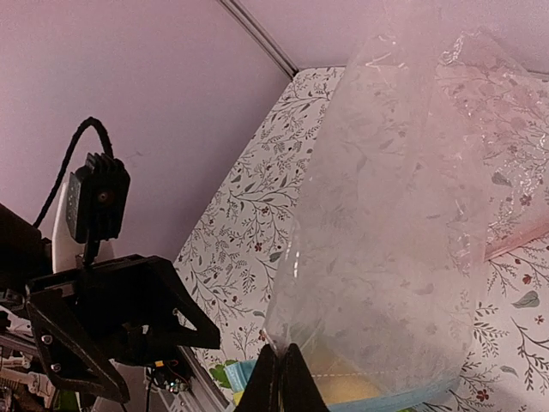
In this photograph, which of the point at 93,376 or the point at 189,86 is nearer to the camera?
the point at 93,376

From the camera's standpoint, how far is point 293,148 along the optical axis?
603 millimetres

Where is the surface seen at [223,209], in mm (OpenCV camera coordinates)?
(-119, 13, 656)

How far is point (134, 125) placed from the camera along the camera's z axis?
58.7 cm

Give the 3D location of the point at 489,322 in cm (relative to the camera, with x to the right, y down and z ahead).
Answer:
(23.9, 13.2, 24.8)

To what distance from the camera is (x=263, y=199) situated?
584 millimetres

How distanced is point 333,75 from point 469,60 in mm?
336

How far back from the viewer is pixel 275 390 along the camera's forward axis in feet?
0.23

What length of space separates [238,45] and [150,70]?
0.25 metres

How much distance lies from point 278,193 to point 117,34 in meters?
0.50

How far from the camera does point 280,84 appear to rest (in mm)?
810

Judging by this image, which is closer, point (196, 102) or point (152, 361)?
point (152, 361)

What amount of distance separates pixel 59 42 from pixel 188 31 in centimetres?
30.4

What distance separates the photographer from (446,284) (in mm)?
201

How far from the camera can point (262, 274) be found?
495 mm

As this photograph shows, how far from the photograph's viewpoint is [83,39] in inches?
17.87

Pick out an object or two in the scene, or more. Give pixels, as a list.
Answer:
- zip-top bag (395, 257)

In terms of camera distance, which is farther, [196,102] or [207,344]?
[196,102]
